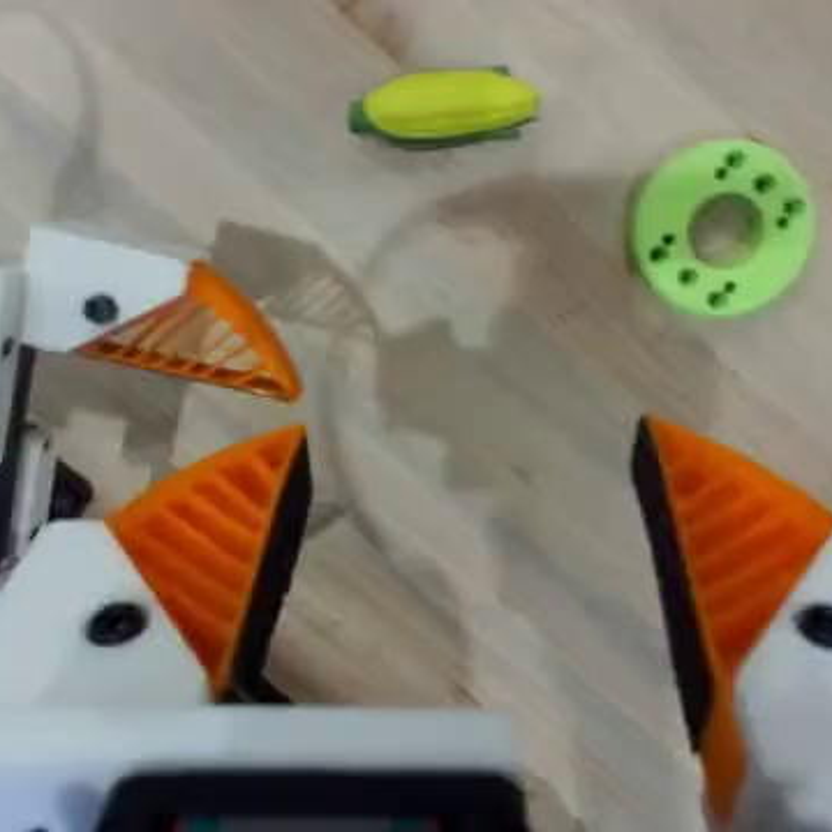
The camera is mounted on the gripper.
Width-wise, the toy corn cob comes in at 4 cm.
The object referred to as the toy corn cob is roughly 9 cm long.
